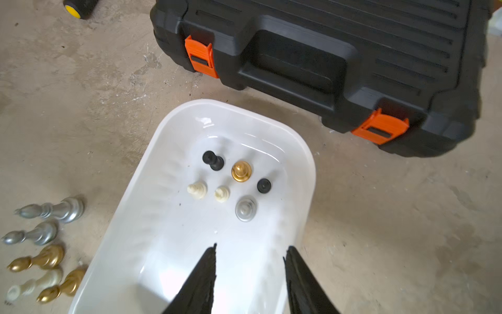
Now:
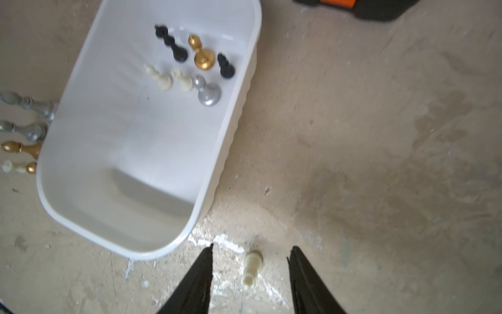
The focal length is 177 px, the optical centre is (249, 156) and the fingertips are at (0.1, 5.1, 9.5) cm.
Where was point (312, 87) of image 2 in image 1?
[343, 208]
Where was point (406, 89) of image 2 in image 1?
[425, 218]
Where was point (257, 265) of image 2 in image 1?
out of view
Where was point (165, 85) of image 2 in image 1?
[200, 195]
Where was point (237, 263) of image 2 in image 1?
out of view
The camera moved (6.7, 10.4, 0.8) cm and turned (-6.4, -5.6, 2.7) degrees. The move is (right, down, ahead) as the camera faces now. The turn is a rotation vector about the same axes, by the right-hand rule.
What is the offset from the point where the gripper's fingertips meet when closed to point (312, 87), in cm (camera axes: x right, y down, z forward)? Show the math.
In image 1: (343, 208)
Lens distortion: small, but non-square pixels can throw off triangulation
Depth by eye ≈ 20.4 cm
Right of the camera ≈ 7.3 cm
Down from the camera ≈ -7.4 cm
From the fingertips = (right, down, depth) - fingertips = (7.3, -7.4, 20.4) - (0.1, 5.1, 9.5) = (7.2, -12.5, 10.9) cm
Between the fingers? no
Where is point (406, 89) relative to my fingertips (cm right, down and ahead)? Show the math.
In image 1: (425, 218)
Lens distortion: small, but non-square pixels can throw off triangulation
Depth by eye ≈ 19.0 cm
Right of the camera ≈ 16.9 cm
Down from the camera ≈ -6.8 cm
From the fingertips = (right, down, depth) - fingertips = (16.9, -6.8, 19.0) - (0.1, 5.1, 9.5) = (16.8, -11.9, 9.5) cm
Between the fingers? no
